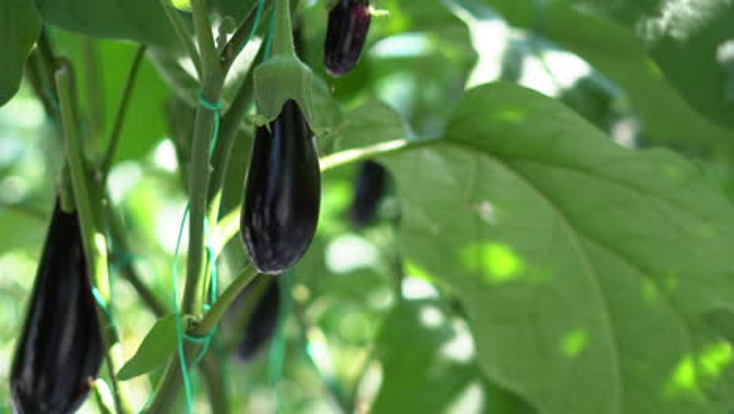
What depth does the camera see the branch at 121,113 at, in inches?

Around 59.8in.

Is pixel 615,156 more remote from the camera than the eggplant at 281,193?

Yes

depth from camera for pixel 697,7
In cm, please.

Maybe 169.7cm.

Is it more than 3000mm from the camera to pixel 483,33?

No

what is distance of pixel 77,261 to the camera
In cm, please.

I'd say 141.3cm.

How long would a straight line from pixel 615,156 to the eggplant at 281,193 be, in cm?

Roughly 57.4cm.

